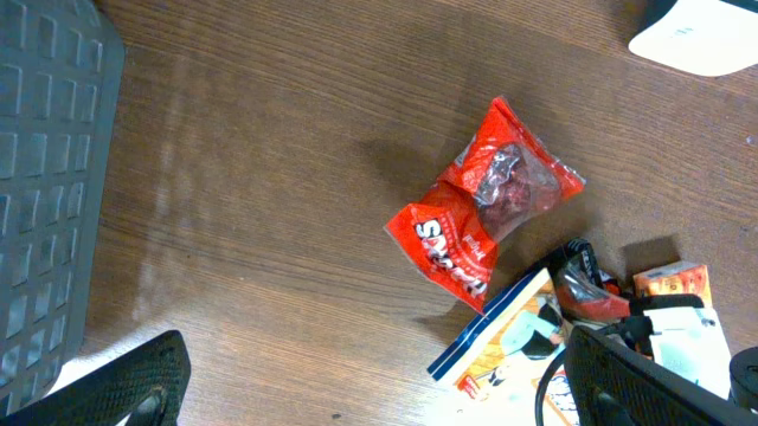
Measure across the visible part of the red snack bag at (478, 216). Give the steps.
True size ≈ 14.0 cm
Opposite edges: (428, 276), (541, 144)
Size in pixels = √((541 − 428)² + (276 − 144)²) = 174 px
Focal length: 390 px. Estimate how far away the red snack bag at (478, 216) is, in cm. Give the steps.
Depth = focal length × true size ÷ size in pixels = 390 × 14.0 ÷ 174 = 31.4 cm
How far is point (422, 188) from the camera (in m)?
0.341
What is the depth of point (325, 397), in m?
0.370
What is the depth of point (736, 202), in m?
0.348
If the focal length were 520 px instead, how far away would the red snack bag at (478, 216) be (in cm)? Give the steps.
Depth = focal length × true size ÷ size in pixels = 520 × 14.0 ÷ 174 = 41.8 cm
